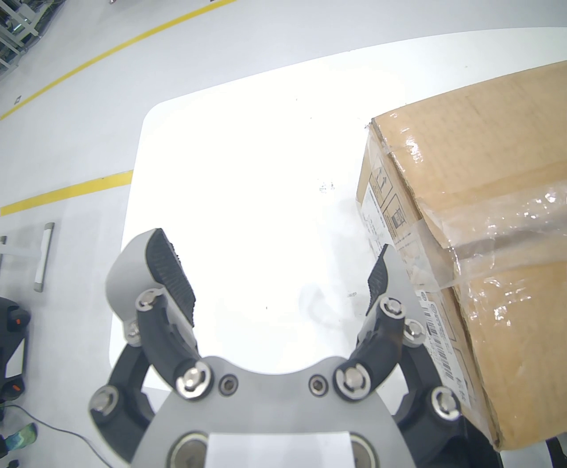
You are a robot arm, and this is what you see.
Pixel (457, 247) has a depth from the camera of 134 mm.
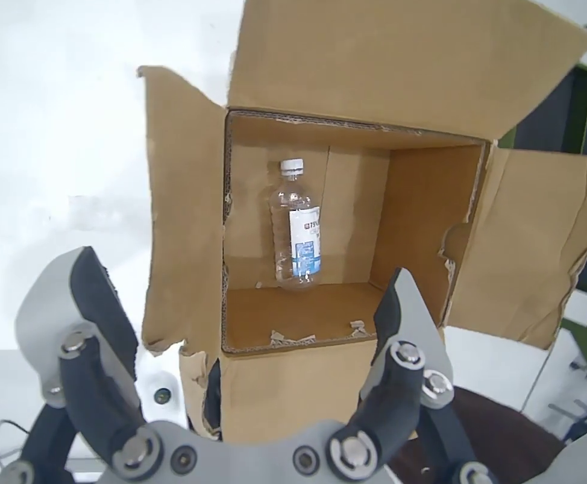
Pixel (144, 255) has a depth from the camera of 377 mm.
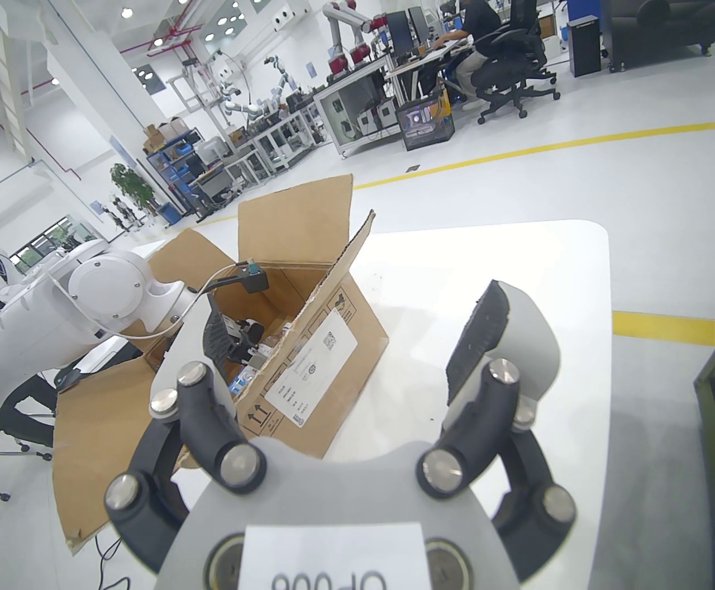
Pixel (633, 201) has a depth from the camera of 1121 mm.
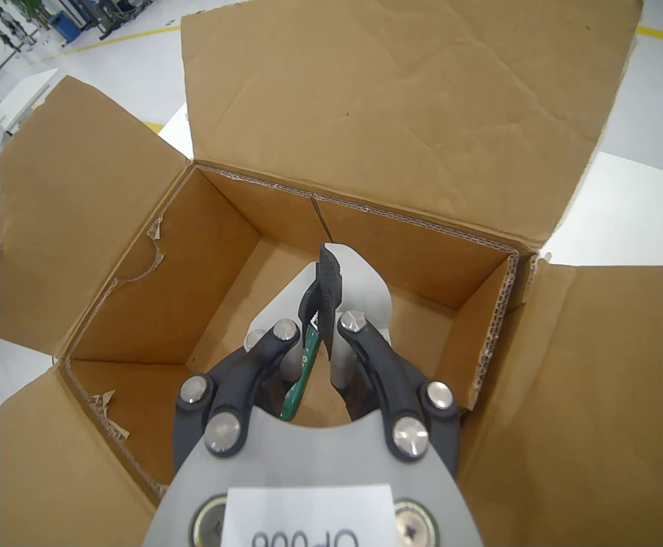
Pixel (97, 46) has a depth from the camera of 3079 mm.
